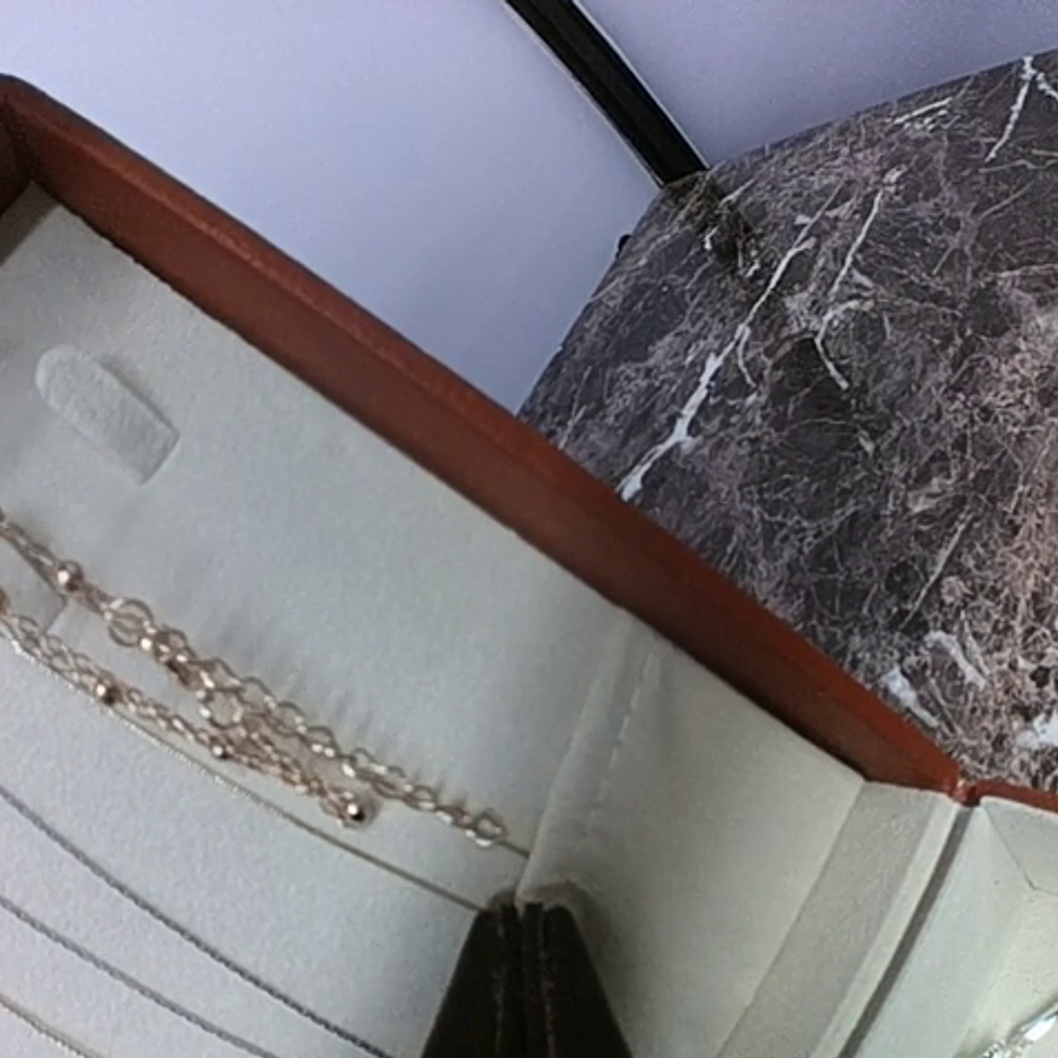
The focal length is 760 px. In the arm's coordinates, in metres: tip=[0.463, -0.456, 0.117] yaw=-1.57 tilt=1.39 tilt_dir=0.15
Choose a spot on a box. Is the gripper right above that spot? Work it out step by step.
Box: pixel (795, 888)
Spot straight below the gripper: (808, 1039)
Gap right in the image: about 0.025 m
Gap up in the image: about 0.011 m
Image right, in the arm's axes = (cos(yaw), sin(yaw)) = (cos(-1.57), sin(-1.57)) = (0.001, -1.000)
Image up, in the arm's axes = (-sin(yaw), cos(yaw)) = (1.000, 0.001)
Move = gap right * image right + gap up * image up = 0.025 * (0.001, -1.000) + 0.011 * (1.000, 0.001) = (0.011, -0.025) m
Target = tip + move = (0.463, -0.456) + (0.011, -0.025) = (0.474, -0.481) m
Length of the move = sqrt(0.011^2 + (-0.025)^2) = 0.027 m
Lined up (within 0.02 m)? 0.027 >= 0.02, so no
